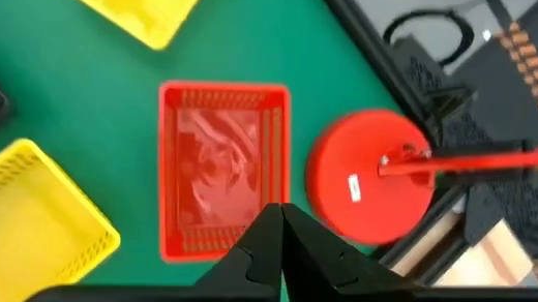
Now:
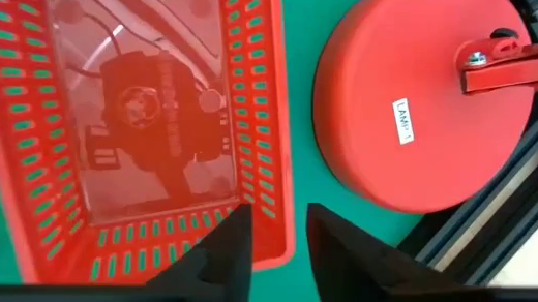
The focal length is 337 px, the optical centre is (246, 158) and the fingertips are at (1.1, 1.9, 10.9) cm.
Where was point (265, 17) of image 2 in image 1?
[281, 127]
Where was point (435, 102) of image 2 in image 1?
[372, 180]
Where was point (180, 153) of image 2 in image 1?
[230, 196]
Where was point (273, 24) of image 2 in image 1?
[285, 130]
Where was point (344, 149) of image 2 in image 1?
[320, 201]
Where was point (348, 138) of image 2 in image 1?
[322, 195]
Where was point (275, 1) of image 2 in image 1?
[287, 120]
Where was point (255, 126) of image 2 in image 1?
[272, 183]
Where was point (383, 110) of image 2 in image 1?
[342, 182]
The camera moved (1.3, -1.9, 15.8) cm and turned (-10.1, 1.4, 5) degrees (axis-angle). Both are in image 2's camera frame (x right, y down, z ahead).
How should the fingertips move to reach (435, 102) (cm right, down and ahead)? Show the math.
Match in image 1: (372, 180)
Lens distortion: small
With the camera's turn undone = (372, 180) rotated by (10.1, -1.4, -5) degrees = (362, 110)
Parallax in x = 362 - 435 = -73 px
Pixels from centre = 362 - 246 = 116 px
Depth = (focal length * move right - pixels from centre * move ahead) / parallax = (337 * 1.3 - 116 * 15.8) / (-73) = (438.1 - 1832.8) / (-73) = -1394.7 / (-73) = 19.1 cm
Right of the camera = (x - centre x) * depth / focal length = (435 - 246) * 19.1 / 337 = 10.7 cm
Down from the camera = (y - centre y) * depth / focal length = (102 - 158) * 19.1 / 337 = -3.2 cm
Offset = (right, down, depth) - fingertips = (10.7, -3.2, 19.1) - (1.1, 1.9, 10.9) = (9.6, -5.1, 8.2) cm
If I closed now, would that point be between the fingertips? no
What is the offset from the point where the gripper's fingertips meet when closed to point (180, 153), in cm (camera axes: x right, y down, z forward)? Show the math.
Match in image 1: (230, 196)
Lens distortion: small
With the camera's turn undone = (230, 196) rotated by (10.1, -1.4, -5) degrees = (223, 138)
Parallax in x = 223 - 180 = 43 px
Pixels from centre = 223 - 246 = -23 px
Depth = (focal length * move right - pixels from centre * move ahead) / parallax = (337 * 1.3 - (-23) * 15.8) / 43 = (438.1 - (-363.4)) / 43 = 801.5 / 43 = 18.6 cm
Right of the camera = (x - centre x) * depth / focal length = (180 - 246) * 18.6 / 337 = -3.6 cm
Down from the camera = (y - centre y) * depth / focal length = (153 - 158) * 18.6 / 337 = -0.3 cm
Offset = (right, down, depth) - fingertips = (-3.6, -0.3, 18.6) - (1.1, 1.9, 10.9) = (-4.7, -2.2, 7.7) cm
If I closed now, would that point be between the fingertips? no
